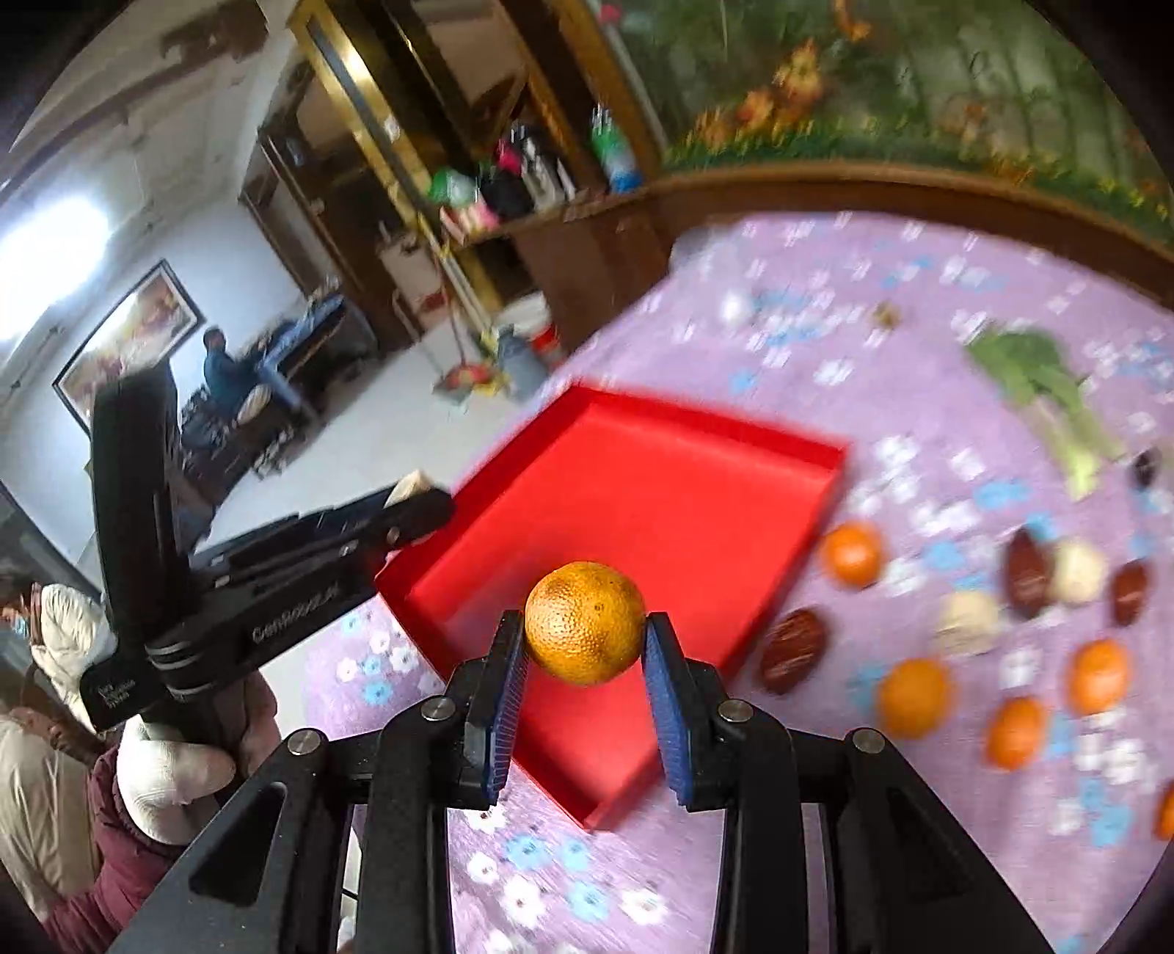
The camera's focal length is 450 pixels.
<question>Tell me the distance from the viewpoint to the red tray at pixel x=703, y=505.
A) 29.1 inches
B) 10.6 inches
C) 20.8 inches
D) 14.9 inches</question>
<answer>B) 10.6 inches</answer>
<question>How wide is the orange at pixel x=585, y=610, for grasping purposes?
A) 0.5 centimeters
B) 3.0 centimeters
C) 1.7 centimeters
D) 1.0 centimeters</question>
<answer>B) 3.0 centimeters</answer>
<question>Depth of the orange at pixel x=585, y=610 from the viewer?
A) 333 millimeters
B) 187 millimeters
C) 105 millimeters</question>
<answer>C) 105 millimeters</answer>
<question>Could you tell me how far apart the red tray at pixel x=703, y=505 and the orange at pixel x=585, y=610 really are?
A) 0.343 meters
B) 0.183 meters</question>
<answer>B) 0.183 meters</answer>
